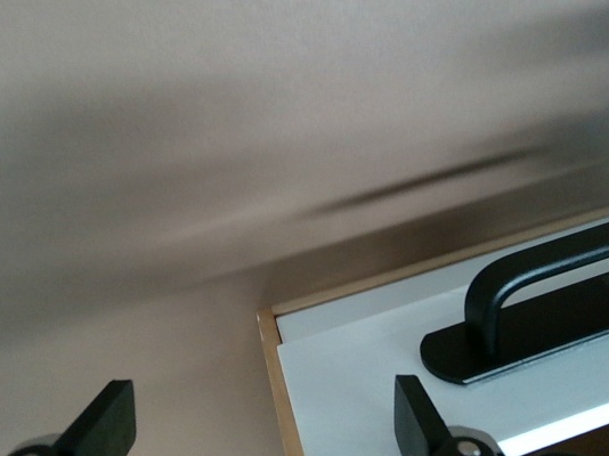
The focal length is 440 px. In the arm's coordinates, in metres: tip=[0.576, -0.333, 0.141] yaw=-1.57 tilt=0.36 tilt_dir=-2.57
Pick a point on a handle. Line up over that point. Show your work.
Handle: pixel (568, 253)
Where the gripper would land: (234, 234)
Error right in the image ≈ 0.156 m
Error up in the image ≈ 0.019 m (measured in the arm's xy plane; from this camera angle, the point appears below the landing spot)
Image right, in the arm's axes = (cos(yaw), sin(yaw)) = (cos(-1.57), sin(-1.57)) = (0.001, -1.000)
Image up, in the arm's axes = (-sin(yaw), cos(yaw)) = (1.000, 0.001)
Move = error right · image right + error up · image up = 0.156 · (0.001, -1.000) + 0.019 · (1.000, 0.001) = (0.019, -0.156) m
Target = tip + move = (0.576, -0.333) + (0.019, -0.156) = (0.595, -0.489) m
Distance to move = √(0.019² + (-0.156)²) = 0.157 m
Lined up before moving (within 0.02 m)? 0.157 ≥ 0.02, so no
